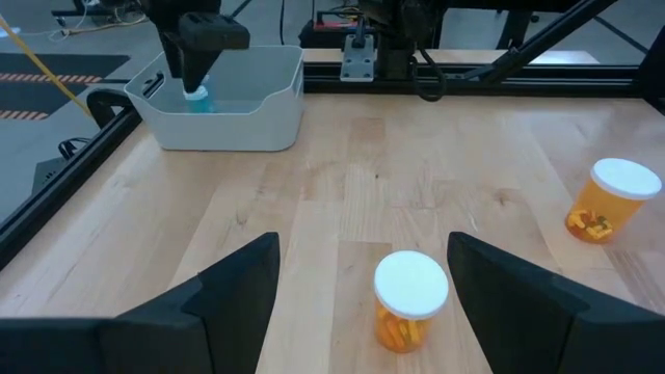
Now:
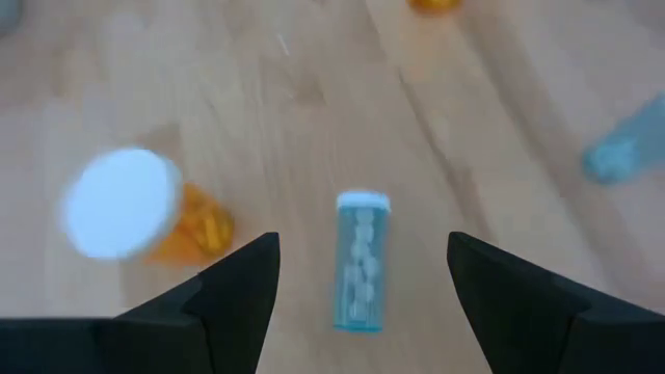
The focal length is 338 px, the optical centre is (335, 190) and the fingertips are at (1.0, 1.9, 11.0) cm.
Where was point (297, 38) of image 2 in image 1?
[484, 222]
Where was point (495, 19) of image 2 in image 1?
[636, 256]
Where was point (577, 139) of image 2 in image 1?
out of view
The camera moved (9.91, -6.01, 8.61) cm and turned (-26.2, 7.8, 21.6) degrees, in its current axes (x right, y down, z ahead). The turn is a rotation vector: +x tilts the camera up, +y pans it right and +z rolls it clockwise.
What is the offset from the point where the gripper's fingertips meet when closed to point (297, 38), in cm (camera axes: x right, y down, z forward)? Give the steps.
Same point in image 1: (484, 222)
Lens distortion: small
Corrected for the turn = (484, 222) rotated by (26.2, -7.8, -21.6) degrees = (415, 14)
Shift in x = 415 − 297 = 118 px
Pixels from centre = 415 − 335 = 80 px
Depth = (focal length × move right − pixels from centre × move ahead) / shift = (338 × 9.91 − 80 × 8.61) / 118 = (3349.58 − 688.8) / 118 = 2660.78 / 118 = 22.5 cm
Right of the camera = (x − centre x) × depth / focal length = (297 − 335) × 22.5 / 338 = -2.5 cm
Down from the camera = (y − centre y) × depth / focal length = (38 − 190) × 22.5 / 338 = -10.1 cm
From the fingertips = (right, down, depth) − fingertips = (-2.5, -10.1, 22.5) − (1.0, 1.9, 11.0) = (-3.5, -12.0, 11.5) cm
Would closing now pinch that exact spot? no
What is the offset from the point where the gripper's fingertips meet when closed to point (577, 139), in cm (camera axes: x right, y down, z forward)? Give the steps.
Same point in image 1: out of view, so can't triangulate
Estimated depth ≈ 17.6 cm
Right of the camera ≈ 12.8 cm
Down from the camera ≈ -2.7 cm
From the fingertips = (right, down, depth) − fingertips = (12.8, -2.7, 17.6) − (1.0, 1.9, 11.0) = (11.8, -4.6, 6.6) cm
Would closing now pinch that exact spot? no
